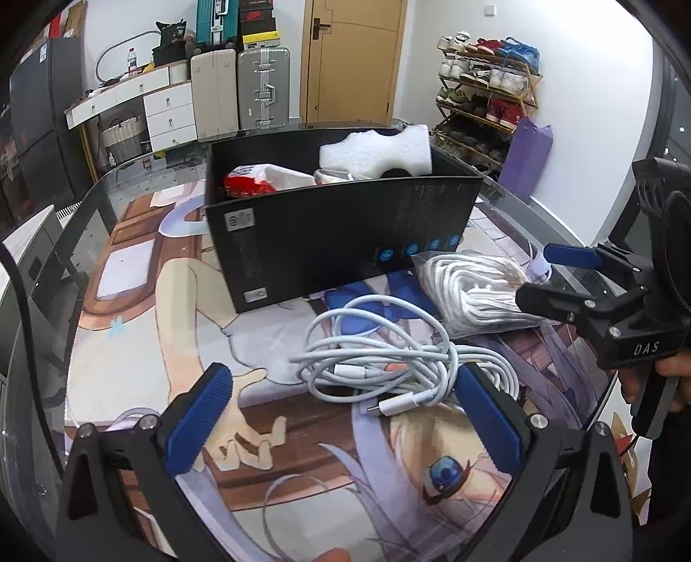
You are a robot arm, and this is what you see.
Point to the red-and-white packet. Format: JSON
Answer: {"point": [255, 177]}
In three-dimensional space, how far apart are point (445,392) and the white dresser at pixel (150,112)? Use meters. Format: JSON
Answer: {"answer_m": 2.046}
Let me know the depth of point (506,135). Use meters. Format: JSON
Answer: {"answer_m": 1.216}
From where this photo was taken, how far away is the printed anime mat at pixel (173,329)? Use meters. Format: JSON
Answer: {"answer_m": 0.142}
What's the depth of the shoe rack in this frame? Use meters. Format: JSON
Answer: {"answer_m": 1.183}
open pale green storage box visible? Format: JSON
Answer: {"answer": false}
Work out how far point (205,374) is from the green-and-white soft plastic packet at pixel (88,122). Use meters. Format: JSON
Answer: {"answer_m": null}
What's the camera depth reading for point (423,86)? Use meters. Format: JSON
Answer: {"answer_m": 1.805}
